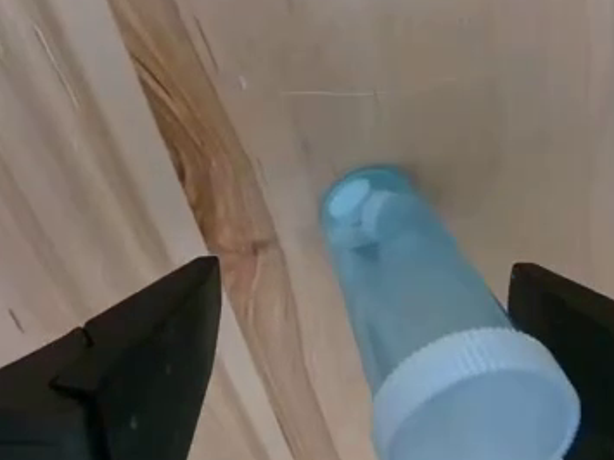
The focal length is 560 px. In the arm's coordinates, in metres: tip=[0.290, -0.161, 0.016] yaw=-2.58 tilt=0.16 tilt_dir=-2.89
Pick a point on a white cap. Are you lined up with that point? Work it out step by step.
White cap: pixel (478, 402)
Going straight down, the gripper lands at: (374, 291)
Offset right in the image ≈ 0.005 m
Offset up in the image ≈ 0.005 m (measured in the arm's xy plane; from this camera angle, the point appears below the landing spot)
Image right, in the arm's axes = (cos(yaw), sin(yaw)) = (cos(-2.58), sin(-2.58)) = (-0.846, -0.533)
Image up, in the arm's axes = (-sin(yaw), cos(yaw)) = (0.533, -0.846)
Move = offset right × image right + offset up × image up = 0.005 × (-0.846, -0.533) + 0.005 × (0.533, -0.846) = (-0.002, -0.007) m
Goal = tip + move = (0.290, -0.161) + (-0.002, -0.007) = (0.288, -0.168) m
Distance to move = √((-0.002)² + (-0.007)²) = 0.007 m
Lined up (within 0.02 m)? 0.007 < 0.02, so yes
